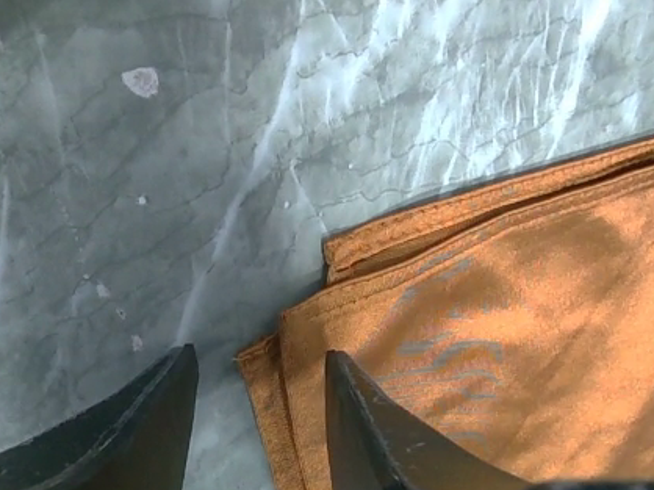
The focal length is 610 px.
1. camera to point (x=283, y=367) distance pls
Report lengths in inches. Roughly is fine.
6
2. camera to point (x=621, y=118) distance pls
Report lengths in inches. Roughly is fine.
8
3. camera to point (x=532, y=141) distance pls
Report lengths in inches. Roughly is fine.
7
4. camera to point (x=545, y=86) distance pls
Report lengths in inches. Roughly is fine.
7
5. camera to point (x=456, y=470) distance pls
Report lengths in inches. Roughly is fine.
3
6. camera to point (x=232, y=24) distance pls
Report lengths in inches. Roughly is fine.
5
